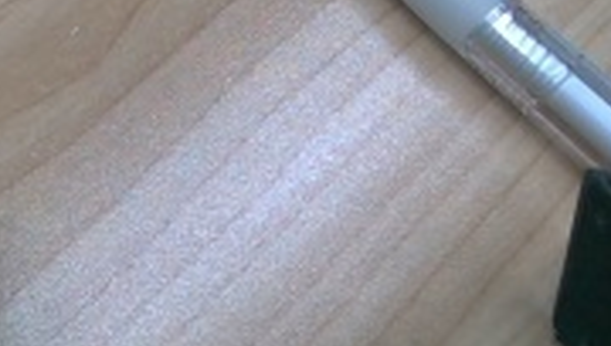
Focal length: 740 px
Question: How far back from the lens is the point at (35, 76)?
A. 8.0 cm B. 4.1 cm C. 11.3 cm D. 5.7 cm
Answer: C

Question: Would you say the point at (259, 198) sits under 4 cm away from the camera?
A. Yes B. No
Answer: B

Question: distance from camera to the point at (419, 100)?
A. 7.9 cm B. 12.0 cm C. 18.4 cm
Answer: B

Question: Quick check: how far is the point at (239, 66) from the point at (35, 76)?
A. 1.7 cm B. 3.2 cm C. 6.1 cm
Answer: B

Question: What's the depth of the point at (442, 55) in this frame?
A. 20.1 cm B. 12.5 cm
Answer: B

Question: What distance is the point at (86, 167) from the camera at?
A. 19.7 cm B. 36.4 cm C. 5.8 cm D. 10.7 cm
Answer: D

